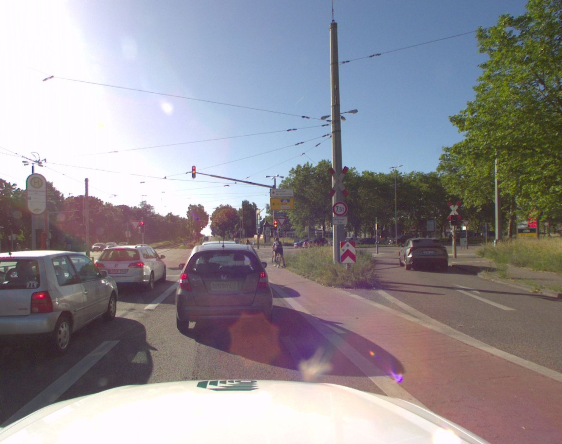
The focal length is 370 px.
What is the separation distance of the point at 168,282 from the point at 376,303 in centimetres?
792

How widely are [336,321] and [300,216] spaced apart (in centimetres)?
7392

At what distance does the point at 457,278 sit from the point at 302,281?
6.17m

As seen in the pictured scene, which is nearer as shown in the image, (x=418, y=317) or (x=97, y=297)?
(x=97, y=297)

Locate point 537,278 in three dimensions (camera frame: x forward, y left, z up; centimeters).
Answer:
(1445, -875, -199)

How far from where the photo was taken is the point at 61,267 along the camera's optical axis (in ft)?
17.3

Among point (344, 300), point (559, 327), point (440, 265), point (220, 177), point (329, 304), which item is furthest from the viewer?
point (220, 177)

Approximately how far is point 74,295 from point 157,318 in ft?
8.13

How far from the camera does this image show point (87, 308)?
532cm

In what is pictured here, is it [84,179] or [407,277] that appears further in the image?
[407,277]

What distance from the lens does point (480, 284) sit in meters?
13.6

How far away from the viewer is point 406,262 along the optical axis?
65.4 ft

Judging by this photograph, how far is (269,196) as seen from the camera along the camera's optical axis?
30.1m

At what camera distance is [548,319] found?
312 inches

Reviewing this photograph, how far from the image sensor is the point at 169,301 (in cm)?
903

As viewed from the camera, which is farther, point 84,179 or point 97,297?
point 84,179

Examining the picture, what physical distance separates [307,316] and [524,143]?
2262 centimetres

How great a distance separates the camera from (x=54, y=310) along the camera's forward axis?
4421 mm

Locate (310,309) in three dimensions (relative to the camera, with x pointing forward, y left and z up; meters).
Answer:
(8.26, -0.57, -1.94)

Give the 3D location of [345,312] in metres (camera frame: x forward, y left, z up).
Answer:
(7.97, -1.27, -1.90)

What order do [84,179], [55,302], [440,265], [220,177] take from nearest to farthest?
[55,302]
[84,179]
[440,265]
[220,177]

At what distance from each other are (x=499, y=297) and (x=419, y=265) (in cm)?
833

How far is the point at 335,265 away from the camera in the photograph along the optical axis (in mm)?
15027
